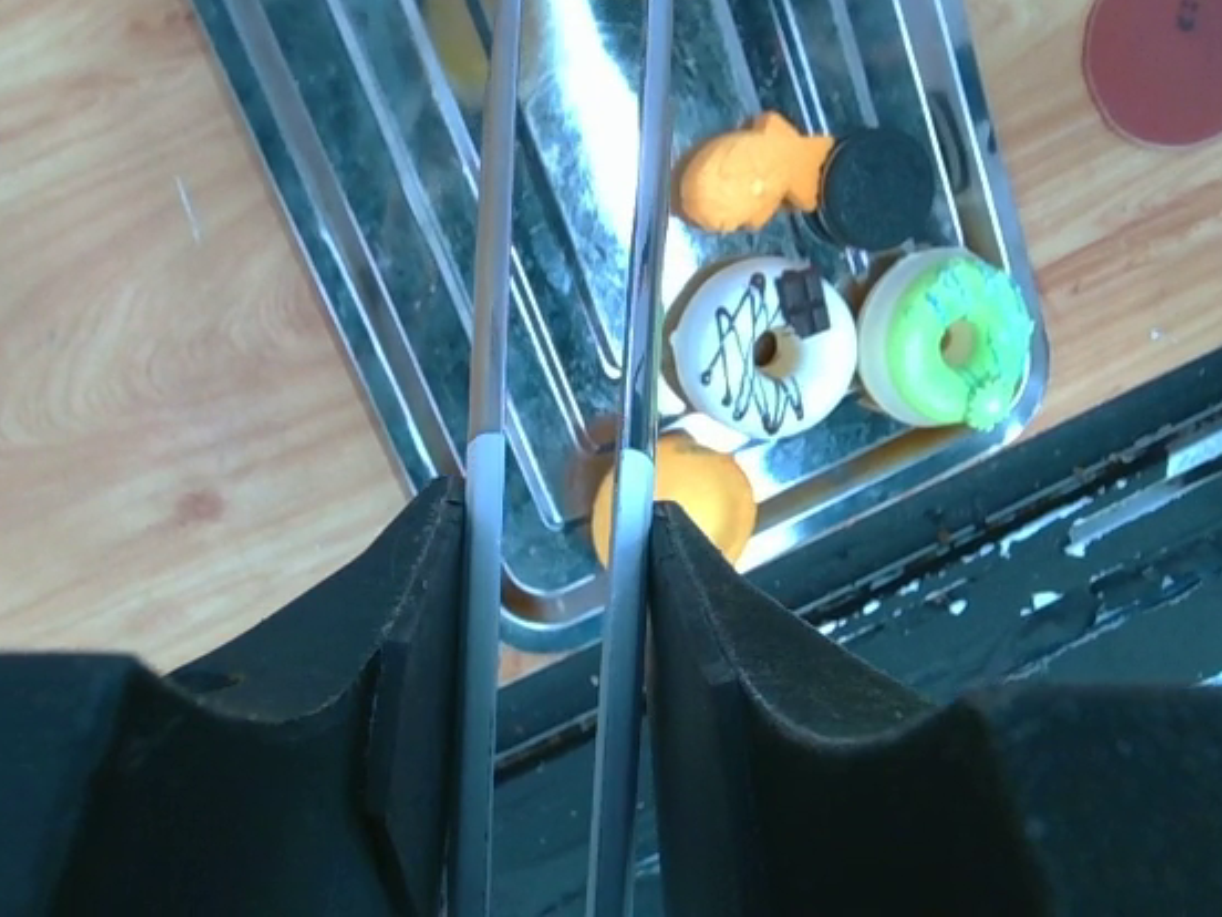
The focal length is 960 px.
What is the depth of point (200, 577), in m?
0.346
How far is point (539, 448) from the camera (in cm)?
36.4
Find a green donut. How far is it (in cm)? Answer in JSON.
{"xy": [959, 328], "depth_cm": 36.9}
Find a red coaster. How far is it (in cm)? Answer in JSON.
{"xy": [1176, 29], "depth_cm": 38.9}
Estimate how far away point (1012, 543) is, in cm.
42.1
